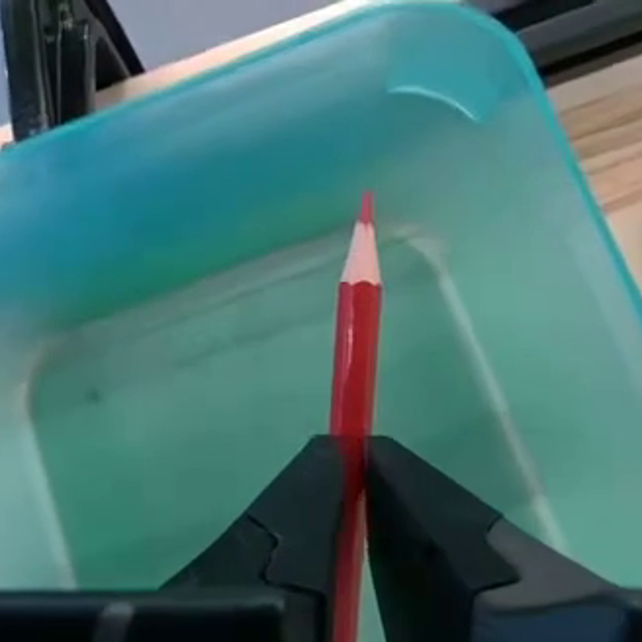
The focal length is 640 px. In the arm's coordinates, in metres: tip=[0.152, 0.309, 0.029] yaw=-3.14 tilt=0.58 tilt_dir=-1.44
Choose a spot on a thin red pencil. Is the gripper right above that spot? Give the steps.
Thin red pencil: pixel (355, 372)
Spot straight below the gripper: (362, 477)
Offset right in the picture ≈ 0.000 m
Offset up in the picture ≈ 0.014 m
Picture right, in the arm's axes = (cos(yaw), sin(yaw)) = (cos(-3.14), sin(-3.14)) = (-1.000, -0.002)
Picture up, in the arm's axes = (-sin(yaw), cos(yaw)) = (0.002, -1.000)
Move = offset right · picture right + offset up · picture up = 0.000 · (-1.000, -0.002) + 0.014 · (0.002, -1.000) = (0.000, -0.014) m
New position = tip + move = (0.152, 0.309) + (0.000, -0.014) = (0.152, 0.295) m
Distance to move = √(0.000² + (-0.014)²) = 0.014 m
Lined up (within 0.02 m)? 0.014 < 0.02, so yes
